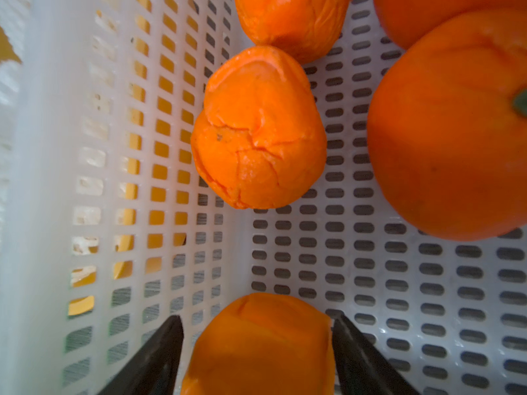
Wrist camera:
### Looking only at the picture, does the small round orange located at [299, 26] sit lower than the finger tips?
no

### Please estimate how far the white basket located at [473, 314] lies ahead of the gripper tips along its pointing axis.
14 millimeters

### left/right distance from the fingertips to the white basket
right by 107 millimeters

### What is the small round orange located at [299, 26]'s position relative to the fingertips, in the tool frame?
right by 18 millimeters, then up by 110 millimeters, then forward by 70 millimeters

